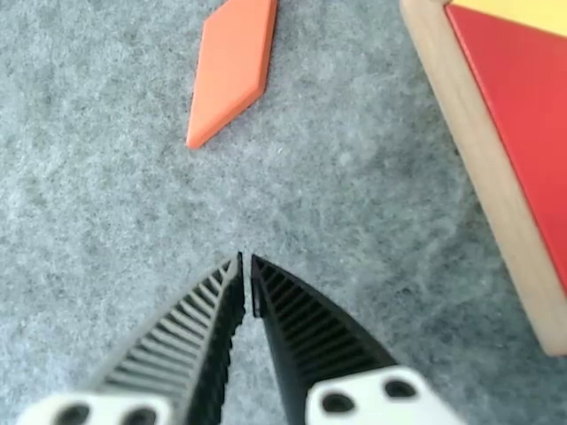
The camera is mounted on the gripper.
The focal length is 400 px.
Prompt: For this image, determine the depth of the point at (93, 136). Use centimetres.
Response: About 16.8 cm from the camera.

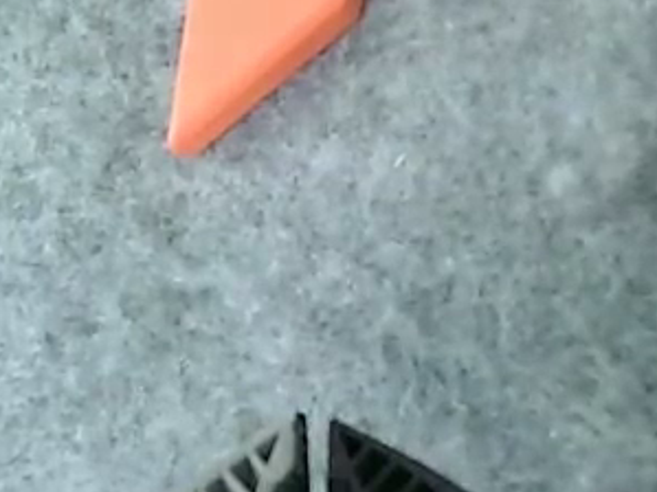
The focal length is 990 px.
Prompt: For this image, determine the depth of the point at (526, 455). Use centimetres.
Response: About 13.5 cm from the camera.

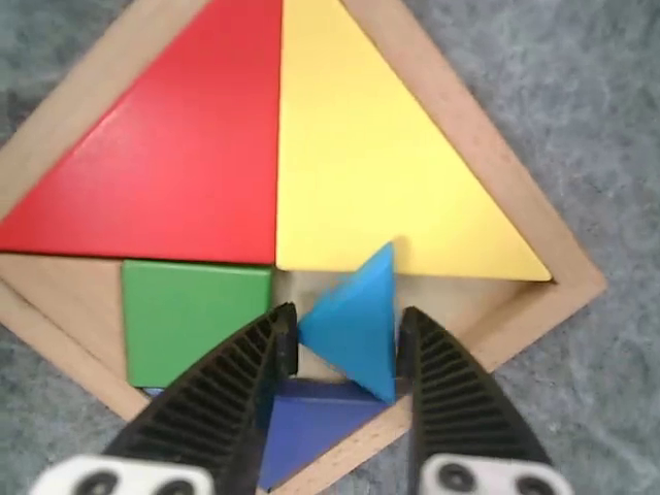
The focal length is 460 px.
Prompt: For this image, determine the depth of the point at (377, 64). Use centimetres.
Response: About 10.4 cm from the camera.

